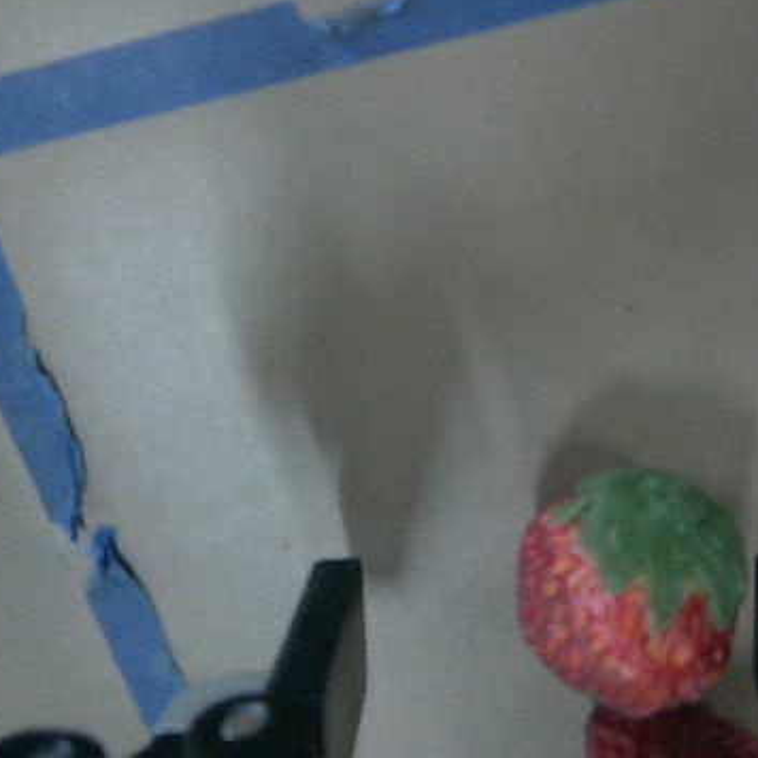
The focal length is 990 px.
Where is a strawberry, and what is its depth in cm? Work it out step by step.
Pixel: (633, 571)
Endpoints: (601, 701), (654, 473)
Apparent span = sqrt((654 - 601)^2 + (701 - 473)^2) = 234 px
Actual span ≈ 3.1 cm
Depth = focal length * actual span / apparent span = 990 * 3.1 / 234 = 13.1 cm
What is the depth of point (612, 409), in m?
0.148
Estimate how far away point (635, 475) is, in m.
0.145
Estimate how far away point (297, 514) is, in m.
0.152
